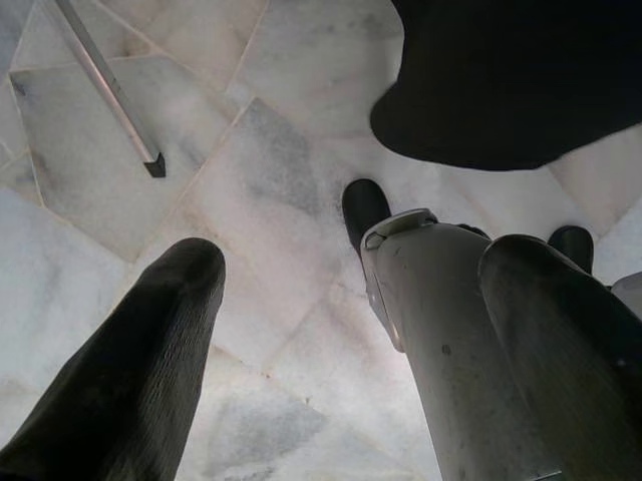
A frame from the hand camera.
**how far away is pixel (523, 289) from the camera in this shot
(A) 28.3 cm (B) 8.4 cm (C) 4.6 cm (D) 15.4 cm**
(B)

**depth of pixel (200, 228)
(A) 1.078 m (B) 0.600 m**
(B)

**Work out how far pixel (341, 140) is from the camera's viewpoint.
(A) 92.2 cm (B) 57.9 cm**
(B)

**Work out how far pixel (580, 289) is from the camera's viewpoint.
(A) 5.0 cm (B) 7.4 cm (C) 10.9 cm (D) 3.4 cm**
(B)

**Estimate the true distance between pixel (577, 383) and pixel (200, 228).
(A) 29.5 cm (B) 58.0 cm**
(B)

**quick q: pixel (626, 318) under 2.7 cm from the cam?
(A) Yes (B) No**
(B)

